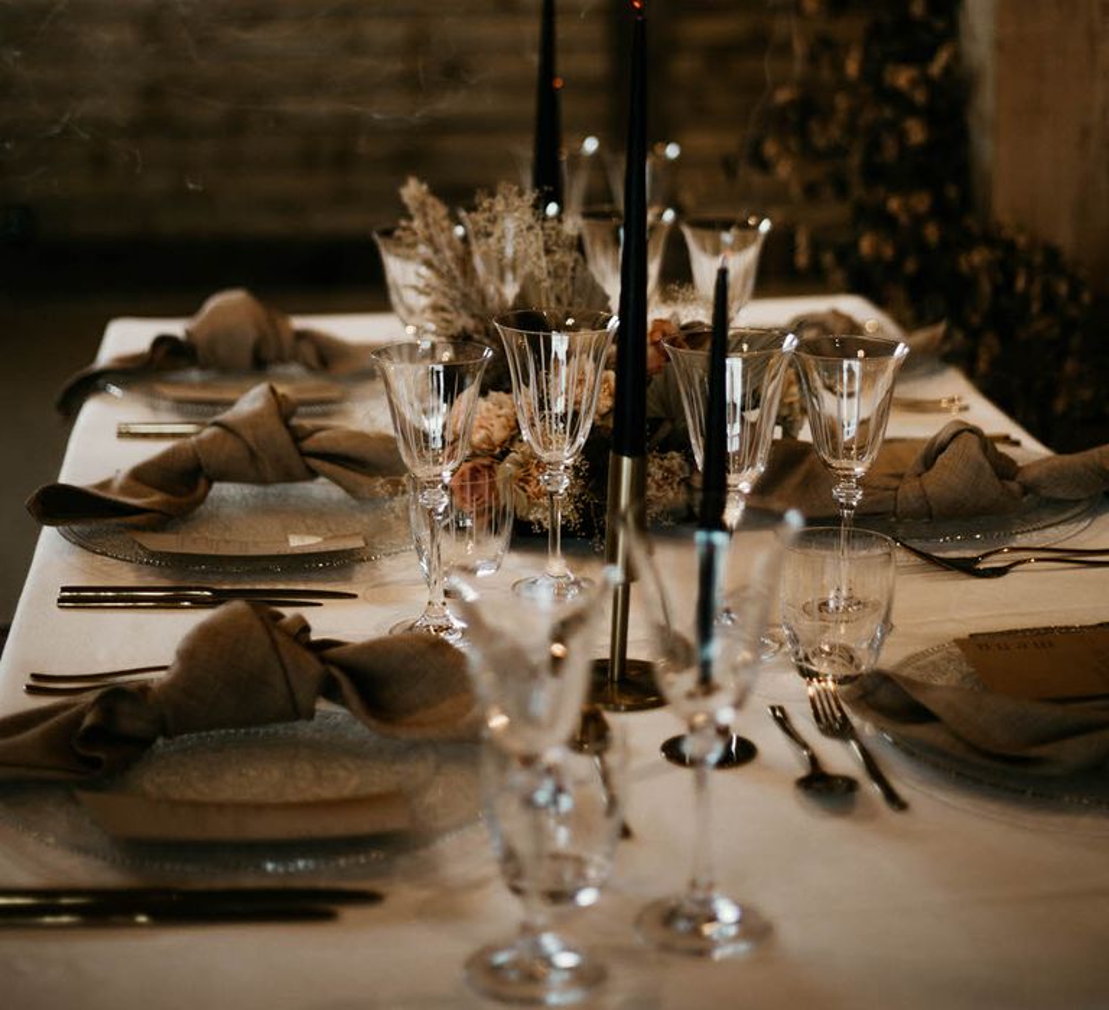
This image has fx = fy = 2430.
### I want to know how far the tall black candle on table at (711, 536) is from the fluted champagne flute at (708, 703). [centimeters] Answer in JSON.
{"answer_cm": 9.7}

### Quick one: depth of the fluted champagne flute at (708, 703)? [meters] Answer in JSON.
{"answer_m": 1.393}

